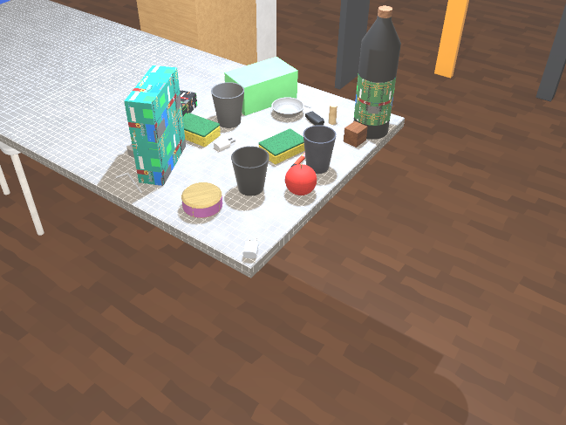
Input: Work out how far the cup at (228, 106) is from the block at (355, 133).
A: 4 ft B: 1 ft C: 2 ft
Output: B
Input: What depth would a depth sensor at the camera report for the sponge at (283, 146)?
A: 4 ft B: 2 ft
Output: A
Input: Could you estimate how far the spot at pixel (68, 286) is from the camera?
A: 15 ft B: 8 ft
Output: B
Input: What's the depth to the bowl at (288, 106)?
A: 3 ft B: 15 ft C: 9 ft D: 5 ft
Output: D
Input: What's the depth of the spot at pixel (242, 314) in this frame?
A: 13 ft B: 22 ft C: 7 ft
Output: C
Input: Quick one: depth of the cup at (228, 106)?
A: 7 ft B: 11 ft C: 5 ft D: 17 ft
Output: C
